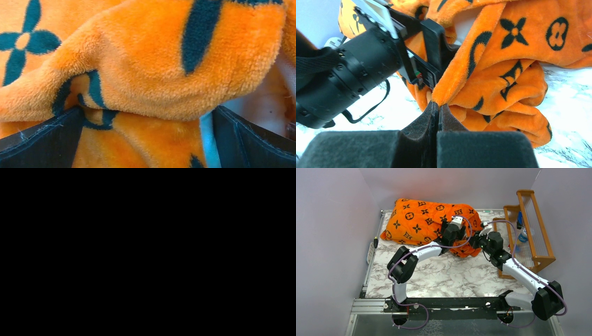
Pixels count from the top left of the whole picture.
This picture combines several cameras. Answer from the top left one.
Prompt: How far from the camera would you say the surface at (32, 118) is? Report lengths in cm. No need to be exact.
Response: It's 12 cm away.

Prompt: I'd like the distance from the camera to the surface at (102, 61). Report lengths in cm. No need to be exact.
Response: Depth: 11 cm.

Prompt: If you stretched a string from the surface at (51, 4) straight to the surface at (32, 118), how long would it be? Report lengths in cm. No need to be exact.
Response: Around 8 cm, point to point.

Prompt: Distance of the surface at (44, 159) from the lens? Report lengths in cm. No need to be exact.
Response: About 10 cm from the camera.

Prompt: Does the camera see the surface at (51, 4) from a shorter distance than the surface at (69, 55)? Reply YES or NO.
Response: NO

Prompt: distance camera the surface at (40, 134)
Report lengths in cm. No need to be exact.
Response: About 10 cm from the camera.

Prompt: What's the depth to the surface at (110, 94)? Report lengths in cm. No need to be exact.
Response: 11 cm.

